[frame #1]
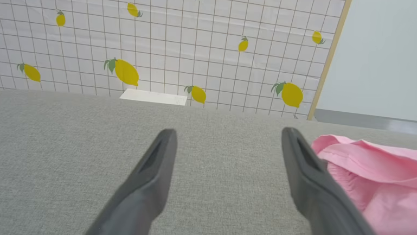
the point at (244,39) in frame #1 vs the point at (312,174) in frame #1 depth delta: 74.9 centimeters.
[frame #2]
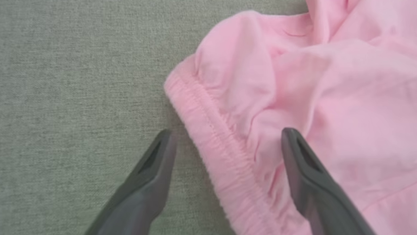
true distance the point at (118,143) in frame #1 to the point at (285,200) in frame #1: 19.7 centimeters.
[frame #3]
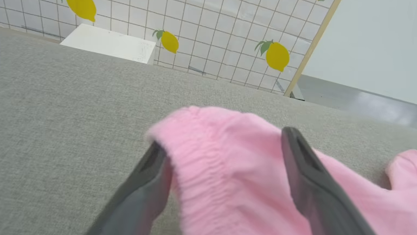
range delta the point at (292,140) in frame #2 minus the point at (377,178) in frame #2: -4.3 centimeters.
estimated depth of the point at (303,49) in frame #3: 78.0 centimeters.
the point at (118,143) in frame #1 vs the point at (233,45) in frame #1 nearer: The point at (118,143) in frame #1.
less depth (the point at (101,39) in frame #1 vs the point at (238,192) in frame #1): The point at (238,192) in frame #1.
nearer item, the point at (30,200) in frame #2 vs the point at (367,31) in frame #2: The point at (30,200) in frame #2.
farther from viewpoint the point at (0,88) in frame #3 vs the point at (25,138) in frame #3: The point at (0,88) in frame #3.
